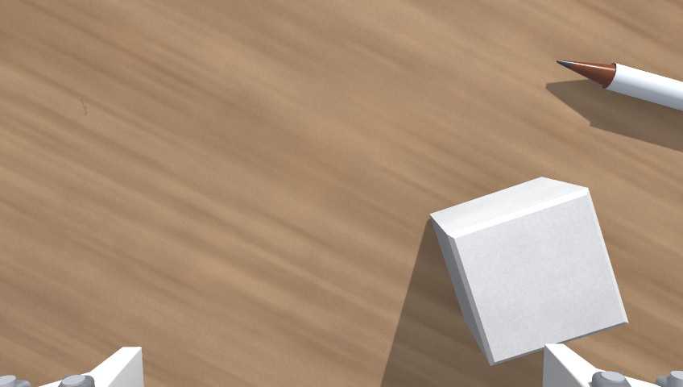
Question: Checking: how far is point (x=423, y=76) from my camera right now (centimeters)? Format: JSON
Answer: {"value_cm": 18.4}

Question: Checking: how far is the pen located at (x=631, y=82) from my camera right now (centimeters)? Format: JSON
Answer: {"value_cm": 17.4}

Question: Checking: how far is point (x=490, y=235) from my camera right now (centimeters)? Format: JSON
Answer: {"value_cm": 14.9}

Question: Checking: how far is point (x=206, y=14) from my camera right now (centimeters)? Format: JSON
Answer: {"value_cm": 18.4}

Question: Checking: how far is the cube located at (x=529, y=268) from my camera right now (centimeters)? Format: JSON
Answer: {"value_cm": 14.9}

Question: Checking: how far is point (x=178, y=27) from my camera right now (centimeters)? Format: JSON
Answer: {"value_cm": 18.5}

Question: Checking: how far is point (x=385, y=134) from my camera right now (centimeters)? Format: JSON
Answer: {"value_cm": 18.7}

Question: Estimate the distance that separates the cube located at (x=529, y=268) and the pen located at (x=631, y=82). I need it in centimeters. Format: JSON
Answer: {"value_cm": 7.5}

